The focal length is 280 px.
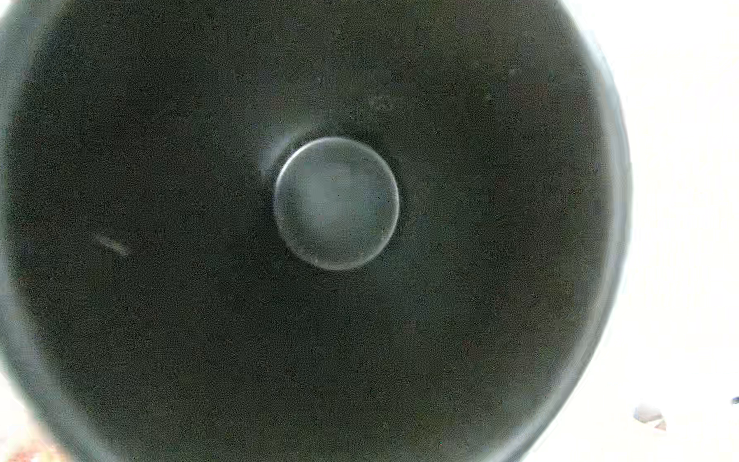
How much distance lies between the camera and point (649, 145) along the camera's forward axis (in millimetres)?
168

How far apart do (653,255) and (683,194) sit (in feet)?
0.137

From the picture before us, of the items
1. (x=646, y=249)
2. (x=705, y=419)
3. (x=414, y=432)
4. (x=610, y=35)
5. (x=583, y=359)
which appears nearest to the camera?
(x=583, y=359)

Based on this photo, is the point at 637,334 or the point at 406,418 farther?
the point at 637,334

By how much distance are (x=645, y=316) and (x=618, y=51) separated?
0.526ft

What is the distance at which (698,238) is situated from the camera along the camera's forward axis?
0.183m

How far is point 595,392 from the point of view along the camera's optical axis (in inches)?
7.36

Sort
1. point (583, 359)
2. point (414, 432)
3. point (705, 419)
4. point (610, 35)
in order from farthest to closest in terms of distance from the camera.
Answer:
point (705, 419) → point (610, 35) → point (414, 432) → point (583, 359)

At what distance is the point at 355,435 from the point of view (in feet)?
0.202

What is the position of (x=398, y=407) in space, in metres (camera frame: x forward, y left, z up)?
(0.065, -0.007, -0.038)

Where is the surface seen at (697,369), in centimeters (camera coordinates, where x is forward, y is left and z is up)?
(20.0, -24.1, -9.4)

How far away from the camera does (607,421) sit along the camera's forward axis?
19.1 centimetres

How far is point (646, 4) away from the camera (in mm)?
155

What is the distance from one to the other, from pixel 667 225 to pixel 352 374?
0.229 m

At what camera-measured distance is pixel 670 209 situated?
6.96 inches

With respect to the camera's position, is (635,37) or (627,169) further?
(635,37)

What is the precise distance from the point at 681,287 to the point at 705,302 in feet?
0.084

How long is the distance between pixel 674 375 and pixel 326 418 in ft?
0.892

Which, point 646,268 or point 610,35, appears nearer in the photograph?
point 610,35

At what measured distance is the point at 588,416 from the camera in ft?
0.618

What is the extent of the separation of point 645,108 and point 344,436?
0.231 meters

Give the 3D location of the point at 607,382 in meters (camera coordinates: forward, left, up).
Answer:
(0.187, -0.162, -0.096)

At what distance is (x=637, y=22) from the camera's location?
155 millimetres
